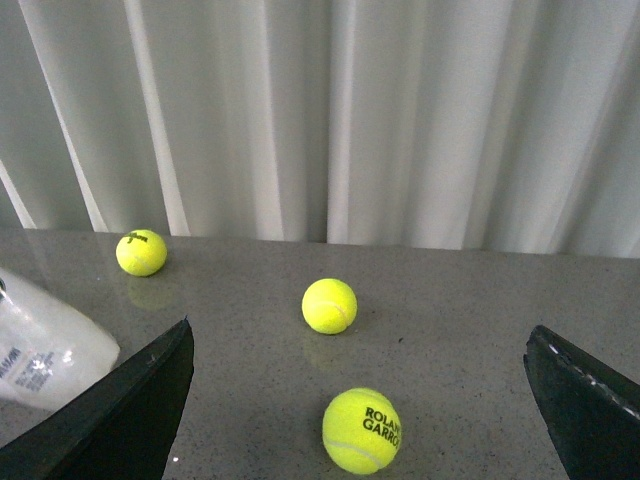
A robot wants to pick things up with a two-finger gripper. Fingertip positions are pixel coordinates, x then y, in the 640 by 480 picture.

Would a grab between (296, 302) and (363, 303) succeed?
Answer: Yes

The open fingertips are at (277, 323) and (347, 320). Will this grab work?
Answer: No

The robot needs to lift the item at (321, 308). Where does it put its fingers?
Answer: [[293, 308], [366, 307]]

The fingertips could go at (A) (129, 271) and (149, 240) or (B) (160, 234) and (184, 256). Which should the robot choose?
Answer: A

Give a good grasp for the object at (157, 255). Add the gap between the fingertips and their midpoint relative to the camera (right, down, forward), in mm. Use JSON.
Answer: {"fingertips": [[112, 257], [169, 254]], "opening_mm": 81, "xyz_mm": [-264, 16, 585]}

